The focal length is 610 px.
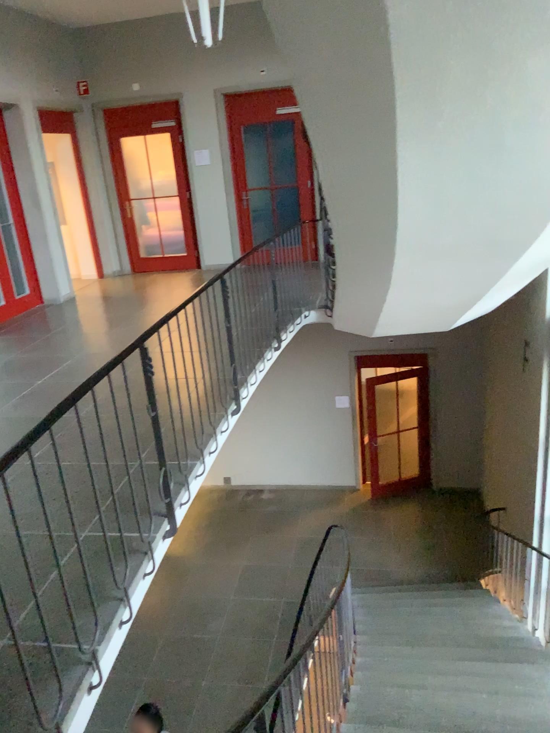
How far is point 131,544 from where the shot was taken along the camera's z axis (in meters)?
2.83

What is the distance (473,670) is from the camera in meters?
4.55

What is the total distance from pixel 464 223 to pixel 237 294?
178 centimetres

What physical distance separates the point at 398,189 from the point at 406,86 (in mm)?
756

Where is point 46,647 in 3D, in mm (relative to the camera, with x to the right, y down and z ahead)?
(-824, 1044, 2201)

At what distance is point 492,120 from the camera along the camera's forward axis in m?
2.19

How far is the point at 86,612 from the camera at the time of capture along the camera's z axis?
2373mm

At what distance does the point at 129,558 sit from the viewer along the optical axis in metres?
2.75

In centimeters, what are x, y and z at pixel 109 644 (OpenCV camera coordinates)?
(-62, 107, 228)

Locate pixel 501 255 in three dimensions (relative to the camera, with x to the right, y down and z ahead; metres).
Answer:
(1.35, -0.62, 3.62)

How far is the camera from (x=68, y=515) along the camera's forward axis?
1891 millimetres

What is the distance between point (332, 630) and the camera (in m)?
3.08

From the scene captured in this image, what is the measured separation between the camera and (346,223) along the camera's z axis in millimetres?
3385

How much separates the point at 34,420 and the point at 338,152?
2893mm

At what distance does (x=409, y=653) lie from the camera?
4828 millimetres

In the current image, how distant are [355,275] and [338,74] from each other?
2.29 m

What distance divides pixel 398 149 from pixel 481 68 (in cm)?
52
